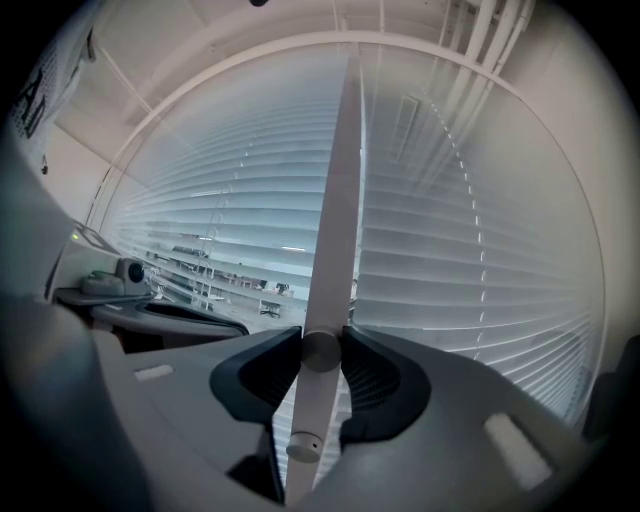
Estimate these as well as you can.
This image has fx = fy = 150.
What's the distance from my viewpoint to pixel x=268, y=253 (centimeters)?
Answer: 16.4 cm from the camera.
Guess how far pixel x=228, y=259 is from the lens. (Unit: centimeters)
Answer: Looks like 17.1 cm.
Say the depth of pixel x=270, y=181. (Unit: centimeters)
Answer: About 18.6 cm.
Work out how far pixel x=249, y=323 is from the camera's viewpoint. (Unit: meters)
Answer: It's roughly 0.150 m from the lens.
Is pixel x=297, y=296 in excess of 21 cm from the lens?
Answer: Nope.
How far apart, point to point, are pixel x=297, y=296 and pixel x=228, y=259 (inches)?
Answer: Somewhere around 4.0 in.
